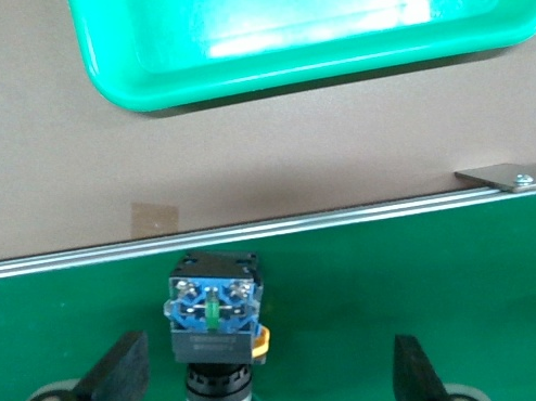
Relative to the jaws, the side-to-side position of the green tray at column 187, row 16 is 5.5cm to the left.
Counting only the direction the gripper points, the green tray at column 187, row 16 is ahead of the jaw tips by 9.6cm.
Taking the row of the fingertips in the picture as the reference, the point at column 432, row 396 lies below it.
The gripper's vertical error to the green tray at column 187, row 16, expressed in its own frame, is 15.1cm up.
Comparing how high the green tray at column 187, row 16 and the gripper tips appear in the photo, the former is higher.
